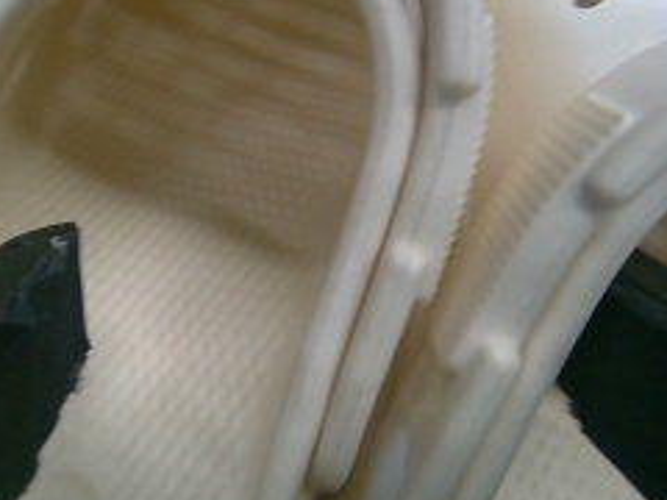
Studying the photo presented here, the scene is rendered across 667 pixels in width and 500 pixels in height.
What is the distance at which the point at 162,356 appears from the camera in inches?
4.66

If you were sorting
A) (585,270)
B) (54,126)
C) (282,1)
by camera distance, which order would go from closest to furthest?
(585,270) < (54,126) < (282,1)

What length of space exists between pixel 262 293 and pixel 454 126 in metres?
0.064

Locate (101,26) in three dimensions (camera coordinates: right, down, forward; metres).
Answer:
(-0.061, -0.059, 0.151)

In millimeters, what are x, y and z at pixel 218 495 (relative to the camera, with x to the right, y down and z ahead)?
(-21, 44, 108)

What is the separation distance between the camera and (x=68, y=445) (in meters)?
0.110

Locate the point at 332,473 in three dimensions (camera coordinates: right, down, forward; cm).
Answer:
(-0.1, 3.2, 8.9)

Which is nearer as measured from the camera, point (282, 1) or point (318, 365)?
point (318, 365)

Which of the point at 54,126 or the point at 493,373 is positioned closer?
the point at 493,373

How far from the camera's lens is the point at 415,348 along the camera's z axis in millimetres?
84

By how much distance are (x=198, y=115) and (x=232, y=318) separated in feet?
0.179

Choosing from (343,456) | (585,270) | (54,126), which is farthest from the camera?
(54,126)

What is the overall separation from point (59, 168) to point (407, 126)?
0.302 ft

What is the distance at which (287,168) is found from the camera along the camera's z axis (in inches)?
5.63

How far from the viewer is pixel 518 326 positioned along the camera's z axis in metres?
0.074

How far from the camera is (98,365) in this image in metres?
0.116

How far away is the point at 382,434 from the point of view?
0.292 ft

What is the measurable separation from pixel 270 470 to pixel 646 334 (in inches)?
2.01

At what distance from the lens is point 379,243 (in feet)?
0.264

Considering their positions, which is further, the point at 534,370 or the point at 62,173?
the point at 62,173

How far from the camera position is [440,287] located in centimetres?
8.2

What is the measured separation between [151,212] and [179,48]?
5.0 cm

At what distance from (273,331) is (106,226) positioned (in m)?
0.044
